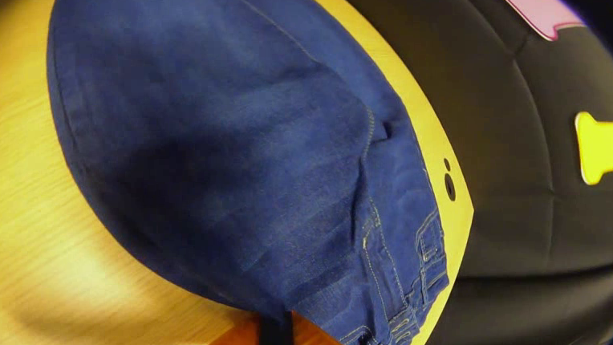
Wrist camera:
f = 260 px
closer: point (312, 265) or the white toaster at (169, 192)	Not in frame.
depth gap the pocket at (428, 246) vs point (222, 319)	6.2 inches.
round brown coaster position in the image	Not in this picture.
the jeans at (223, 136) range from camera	5.3 inches.
